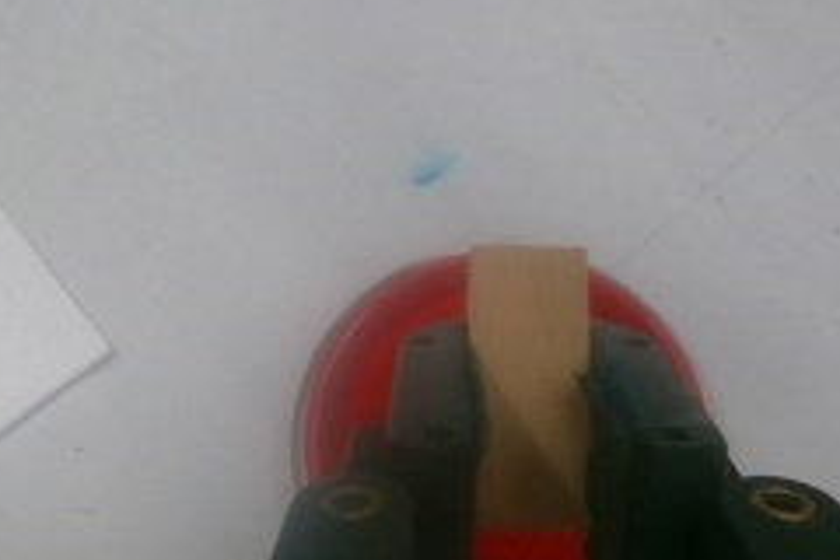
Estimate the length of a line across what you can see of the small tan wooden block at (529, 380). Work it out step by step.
Actual size ≈ 3.4 cm
Endpoints: (527, 249), (533, 525)
Size in the image = √((533 - 527)² + (525 - 249)²) = 276 px
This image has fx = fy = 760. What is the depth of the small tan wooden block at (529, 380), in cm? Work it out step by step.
Distance = focal length × actual size / size in the image = 760 × 3.4 / 276 = 9.4 cm
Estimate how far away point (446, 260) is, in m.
0.152
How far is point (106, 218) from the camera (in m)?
0.167
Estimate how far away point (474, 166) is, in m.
0.177
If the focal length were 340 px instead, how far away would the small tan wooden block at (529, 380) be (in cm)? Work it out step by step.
Distance = focal length × actual size / size in the image = 340 × 3.4 / 276 = 4.2 cm
